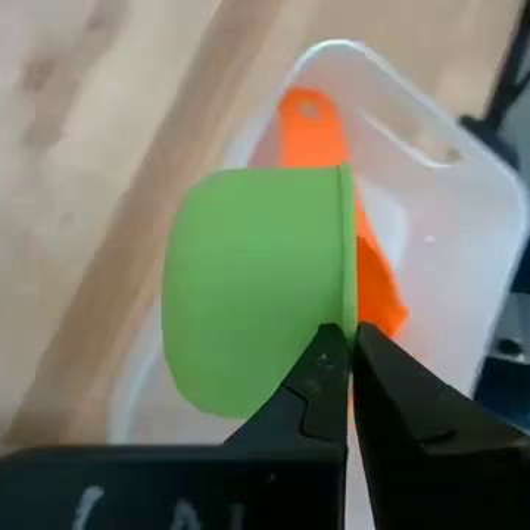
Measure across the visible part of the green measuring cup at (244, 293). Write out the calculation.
Real size ≈ 4.7 cm
Edges: (162, 297), (357, 288)
Size in the image = √((357 - 162)² + (297 - 288)²) = 195 px
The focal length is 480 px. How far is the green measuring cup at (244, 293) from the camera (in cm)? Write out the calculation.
Distance = focal length · real size / size in the image = 480 · 4.7 / 195 = 11.6 cm
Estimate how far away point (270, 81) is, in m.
0.255
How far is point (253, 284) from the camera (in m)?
0.108
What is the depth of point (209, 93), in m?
0.239
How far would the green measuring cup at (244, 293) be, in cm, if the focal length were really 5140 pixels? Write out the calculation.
Distance = focal length · real size / size in the image = 5140 · 4.7 / 195 = 123.9 cm
